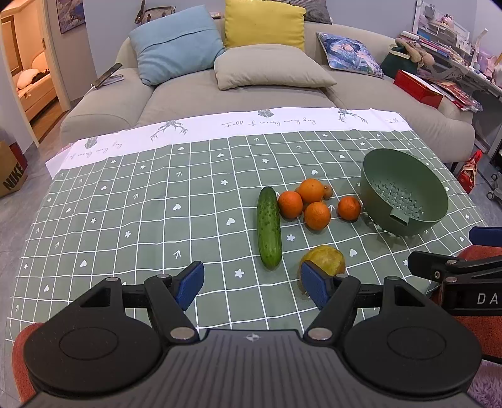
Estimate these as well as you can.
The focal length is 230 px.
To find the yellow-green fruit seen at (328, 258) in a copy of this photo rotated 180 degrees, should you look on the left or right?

Left

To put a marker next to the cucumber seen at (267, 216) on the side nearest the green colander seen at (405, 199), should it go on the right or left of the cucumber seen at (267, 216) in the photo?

Right

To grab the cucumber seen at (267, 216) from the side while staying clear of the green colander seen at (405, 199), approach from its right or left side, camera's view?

Left

